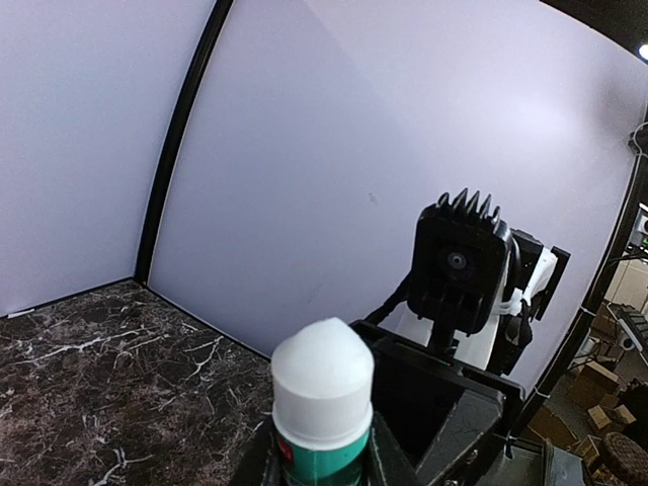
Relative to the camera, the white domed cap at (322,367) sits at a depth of 2.6 in.
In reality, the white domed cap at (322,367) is 0.8 in wide.
